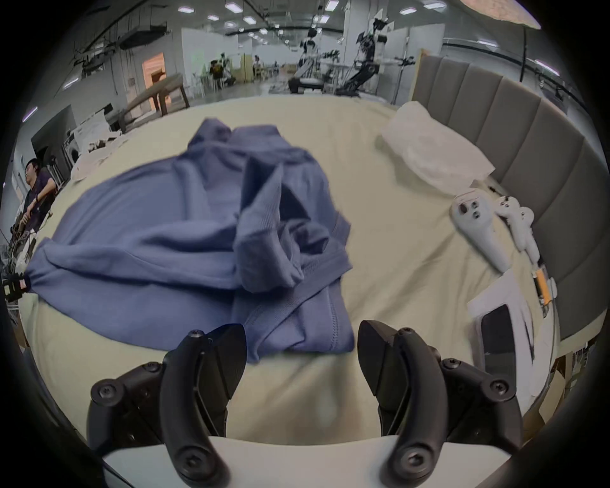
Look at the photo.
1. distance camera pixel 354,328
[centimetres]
15.2 centimetres
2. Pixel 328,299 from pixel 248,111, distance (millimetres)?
563 millimetres
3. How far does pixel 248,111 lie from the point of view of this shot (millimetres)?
436 millimetres
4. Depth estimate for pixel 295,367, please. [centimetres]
10.6 centimetres
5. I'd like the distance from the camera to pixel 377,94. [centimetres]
264.6 centimetres
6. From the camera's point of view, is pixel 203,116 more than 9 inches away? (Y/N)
Y
